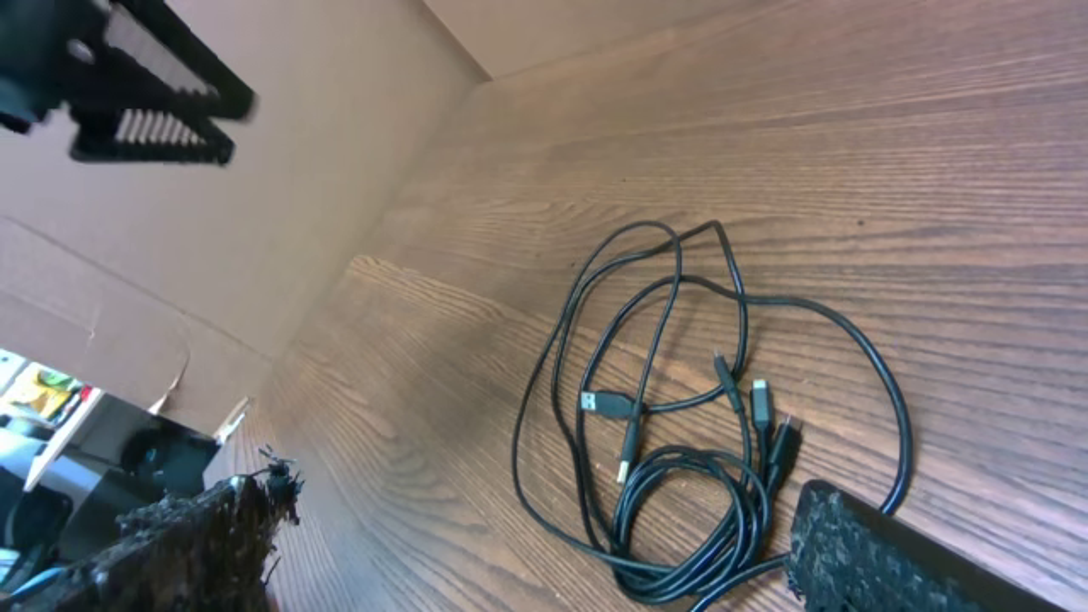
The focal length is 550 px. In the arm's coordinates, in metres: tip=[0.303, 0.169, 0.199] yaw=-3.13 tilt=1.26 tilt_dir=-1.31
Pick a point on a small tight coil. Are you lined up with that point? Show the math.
Small tight coil: pixel (680, 485)
Where the gripper would land, going straight down: below the picture
Gap right in the picture ≈ -0.065 m
Gap up in the picture ≈ 0.098 m
Picture right, in the arm's axes = (cos(yaw), sin(yaw)) = (cos(-3.13), sin(-3.13)) = (-1.000, -0.012)
Picture up, in the arm's axes = (-sin(yaw), cos(yaw)) = (0.012, -1.000)
Move = gap right * picture right + gap up * picture up = -0.065 * (-1.000, -0.012) + 0.098 * (0.012, -1.000) = (0.066, -0.097) m
Target = tip + move = (0.303, 0.169) + (0.066, -0.097) = (0.369, 0.072) m
Distance to move = sqrt(0.066^2 + (-0.097)^2) = 0.117 m
Lined up (within 0.02 m)? 0.117 >= 0.02, so no
